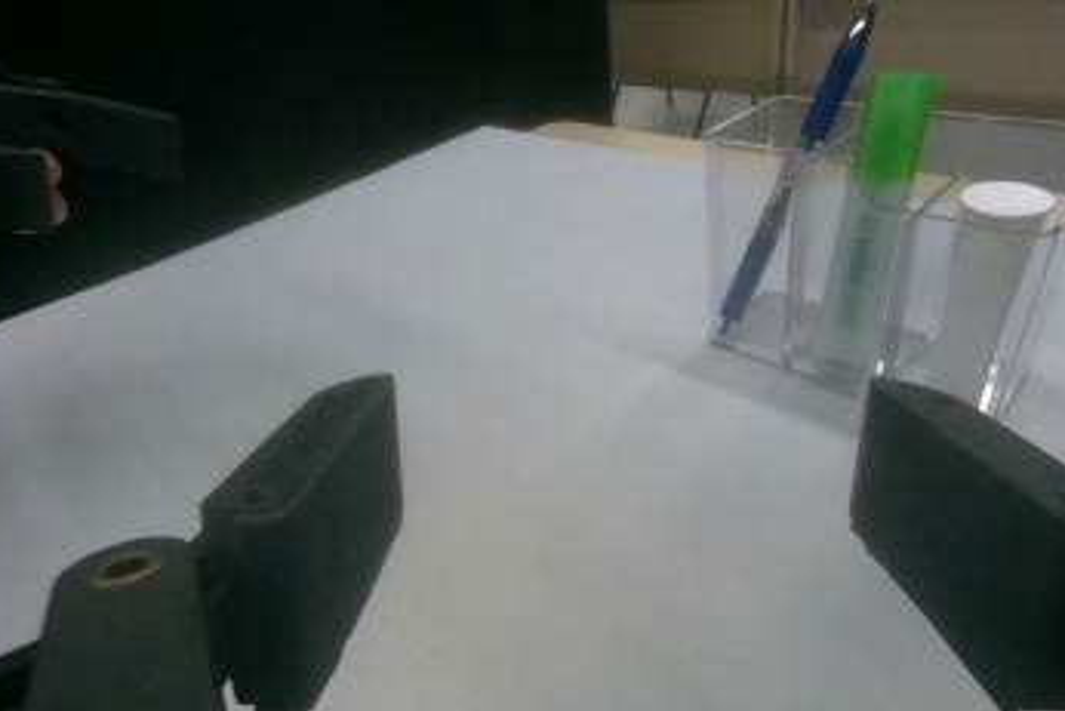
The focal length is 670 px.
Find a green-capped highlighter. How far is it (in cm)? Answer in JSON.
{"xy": [900, 93], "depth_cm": 25.3}
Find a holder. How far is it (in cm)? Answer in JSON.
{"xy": [971, 260], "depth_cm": 22.0}
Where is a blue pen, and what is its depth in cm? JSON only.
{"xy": [851, 53], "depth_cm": 26.1}
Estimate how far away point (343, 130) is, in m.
1.146
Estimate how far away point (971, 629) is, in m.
0.076
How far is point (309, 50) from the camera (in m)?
1.064
